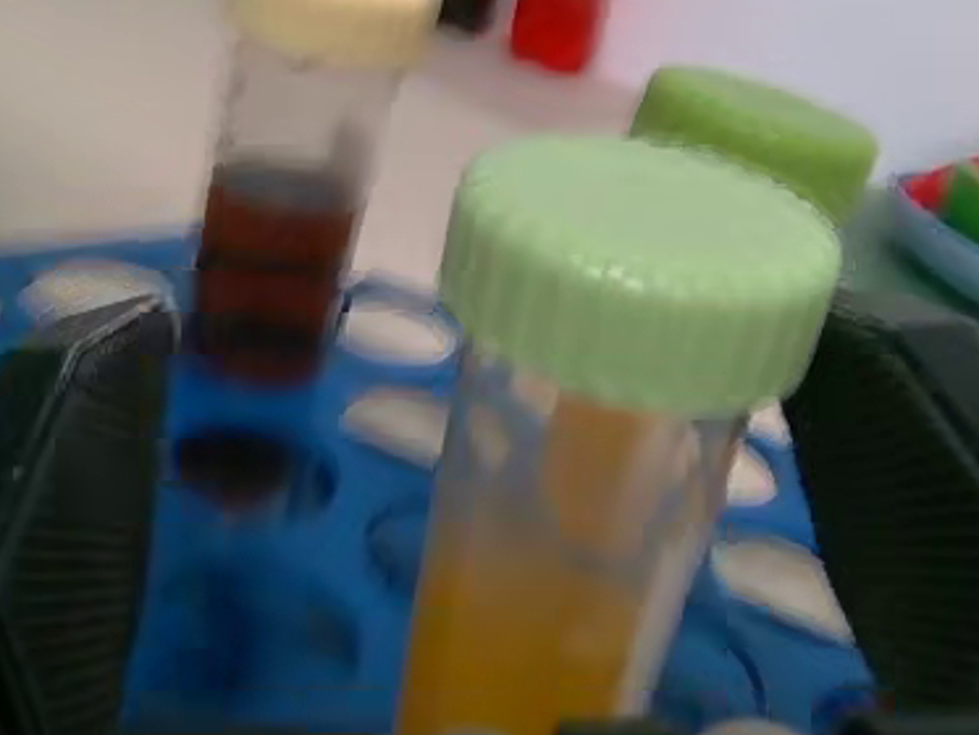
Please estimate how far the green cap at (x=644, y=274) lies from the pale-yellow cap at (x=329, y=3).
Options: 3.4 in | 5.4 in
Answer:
3.4 in
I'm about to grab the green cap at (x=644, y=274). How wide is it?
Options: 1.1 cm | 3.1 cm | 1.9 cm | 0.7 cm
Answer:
3.1 cm
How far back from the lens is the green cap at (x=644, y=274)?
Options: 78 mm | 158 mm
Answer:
78 mm
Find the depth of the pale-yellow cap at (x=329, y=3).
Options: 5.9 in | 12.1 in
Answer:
5.9 in
